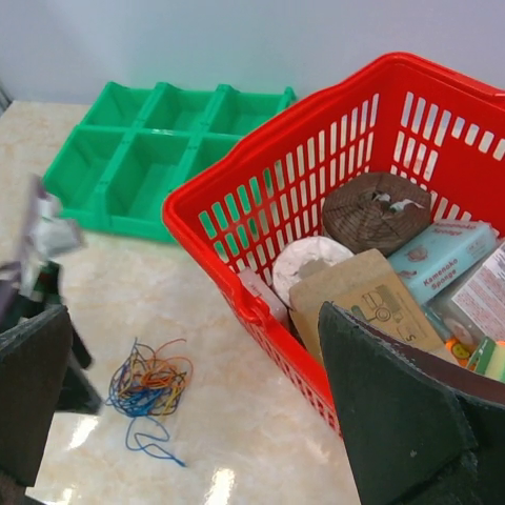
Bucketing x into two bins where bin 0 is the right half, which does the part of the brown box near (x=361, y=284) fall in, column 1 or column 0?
Column 0.
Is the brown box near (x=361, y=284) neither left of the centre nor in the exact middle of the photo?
Yes.
